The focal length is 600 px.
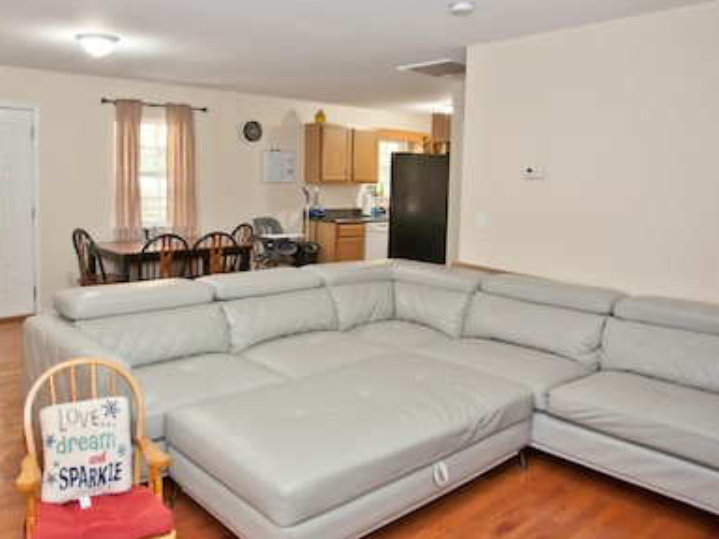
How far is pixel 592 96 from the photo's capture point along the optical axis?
387cm

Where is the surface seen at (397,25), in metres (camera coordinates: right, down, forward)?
(0.24, -1.56, 3.76)

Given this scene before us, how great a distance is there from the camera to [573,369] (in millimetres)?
3313

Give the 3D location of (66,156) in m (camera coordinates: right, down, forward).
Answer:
(-2.89, -1.11, 5.51)

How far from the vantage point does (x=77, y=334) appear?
106 inches

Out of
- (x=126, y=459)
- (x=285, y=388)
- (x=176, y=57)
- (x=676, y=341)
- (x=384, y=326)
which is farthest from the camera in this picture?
(x=176, y=57)

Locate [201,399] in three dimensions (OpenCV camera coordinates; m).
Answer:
(-0.70, 0.57, 2.60)

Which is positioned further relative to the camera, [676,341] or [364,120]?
[364,120]

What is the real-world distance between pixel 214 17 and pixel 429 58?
200 centimetres

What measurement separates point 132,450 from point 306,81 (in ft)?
15.5

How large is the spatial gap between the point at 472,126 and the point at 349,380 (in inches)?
93.9

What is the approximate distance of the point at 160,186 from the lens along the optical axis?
6.29 meters

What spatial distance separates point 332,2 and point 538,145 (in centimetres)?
173

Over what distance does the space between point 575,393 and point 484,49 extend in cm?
253

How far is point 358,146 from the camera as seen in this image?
7968 mm

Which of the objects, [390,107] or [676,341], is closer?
[676,341]

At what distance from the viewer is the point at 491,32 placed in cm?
398

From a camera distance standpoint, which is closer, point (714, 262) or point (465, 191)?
point (714, 262)

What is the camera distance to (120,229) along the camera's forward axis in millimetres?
5924

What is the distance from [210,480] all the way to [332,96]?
18.4 feet

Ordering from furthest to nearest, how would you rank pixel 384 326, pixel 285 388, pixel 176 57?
pixel 176 57, pixel 384 326, pixel 285 388

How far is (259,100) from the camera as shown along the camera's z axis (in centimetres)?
702

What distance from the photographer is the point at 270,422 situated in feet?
7.69
